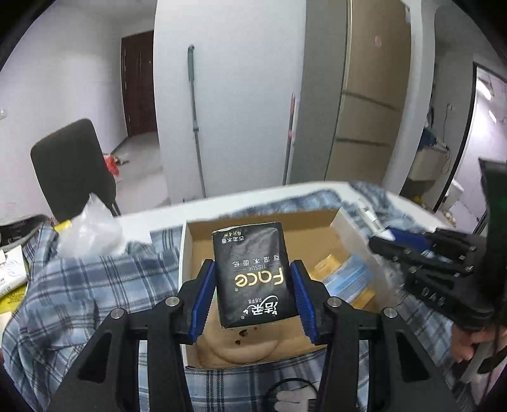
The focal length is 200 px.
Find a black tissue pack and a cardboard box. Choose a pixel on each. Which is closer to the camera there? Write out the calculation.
Black tissue pack: at (254, 280), depth ≈ 10.9 cm
Cardboard box: at (316, 235), depth ≈ 29.9 cm
Comparison: 10.9 < 29.9
Closer: black tissue pack
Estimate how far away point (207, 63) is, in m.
0.875
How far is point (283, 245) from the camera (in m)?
0.121
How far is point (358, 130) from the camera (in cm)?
86.0
